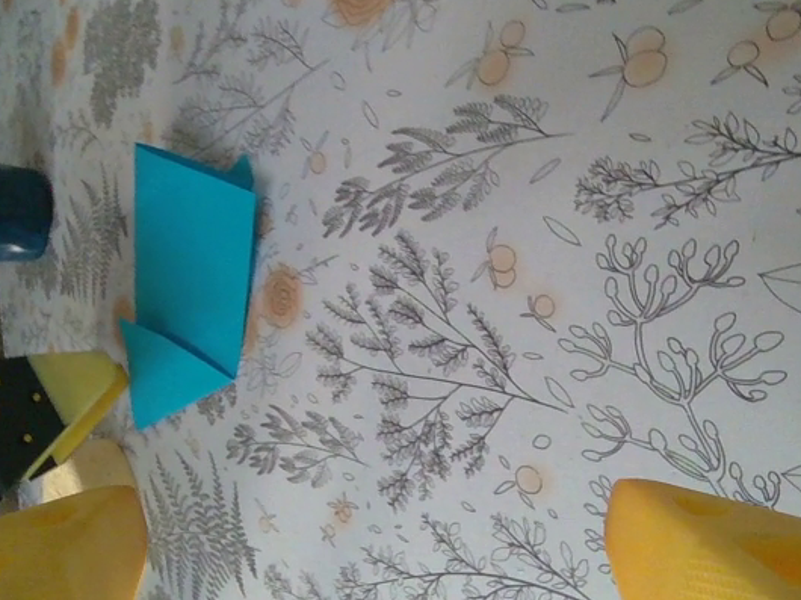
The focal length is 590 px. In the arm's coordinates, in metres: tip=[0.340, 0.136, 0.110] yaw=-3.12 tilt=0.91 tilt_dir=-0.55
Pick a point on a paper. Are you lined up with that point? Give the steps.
Paper: at (194, 209)
Spot straight below the gripper: (634, 414)
Gap right in the image: about -0.208 m
Gap up in the image: about 0.078 m
Image right, in the arm's axes = (cos(yaw), sin(yaw)) = (cos(-3.12), sin(-3.12)) = (-1.000, -0.022)
Image up, in the arm's axes = (-sin(yaw), cos(yaw)) = (0.022, -1.000)
Move = gap right * image right + gap up * image up = -0.208 * (-1.000, -0.022) + 0.078 * (0.022, -1.000) = (0.210, -0.073) m
Target = tip + move = (0.340, 0.136) + (0.210, -0.073) = (0.550, 0.063) m
Length of the move = sqrt(0.210^2 + (-0.073)^2) = 0.222 m
Lined up (within 0.02 m)? 0.222 >= 0.02, so no
